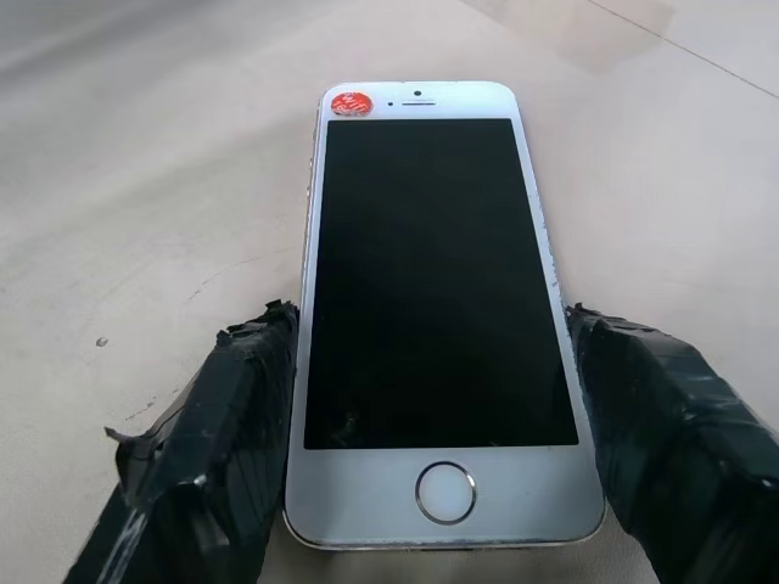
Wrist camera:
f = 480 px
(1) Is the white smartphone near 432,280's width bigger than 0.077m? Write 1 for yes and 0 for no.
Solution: 0
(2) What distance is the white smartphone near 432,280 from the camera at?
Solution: 106mm
